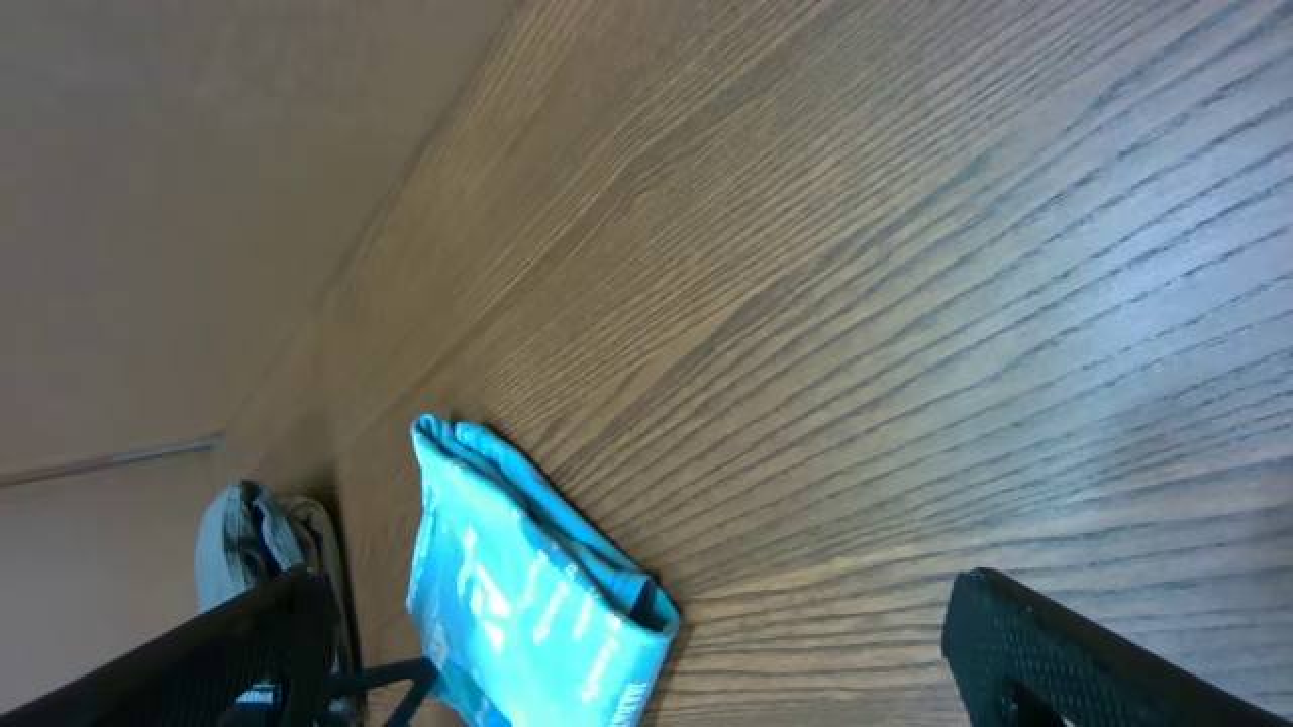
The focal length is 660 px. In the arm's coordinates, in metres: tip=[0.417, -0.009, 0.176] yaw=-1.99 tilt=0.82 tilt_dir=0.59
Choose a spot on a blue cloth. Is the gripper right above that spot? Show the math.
Blue cloth: at (546, 618)
Where the gripper would land: (998, 449)
Error right in the picture ≈ -0.214 m
Error up in the picture ≈ -0.114 m
Picture right, in the arm's axes = (cos(yaw), sin(yaw)) = (cos(-1.99), sin(-1.99)) = (-0.407, -0.913)
Picture up, in the arm's axes = (-sin(yaw), cos(yaw)) = (0.913, -0.407)
Move = error right × picture right + error up × picture up = -0.214 × (-0.407, -0.913) + (-0.114) × (0.913, -0.407) = (-0.017, 0.242) m
Goal = tip + move = (0.417, -0.009) + (-0.017, 0.242) = (0.400, 0.233) m
Distance to move = √((-0.017)² + 0.242²) = 0.243 m
Lined up (within 0.02 m)? 0.243 ≥ 0.02, so no
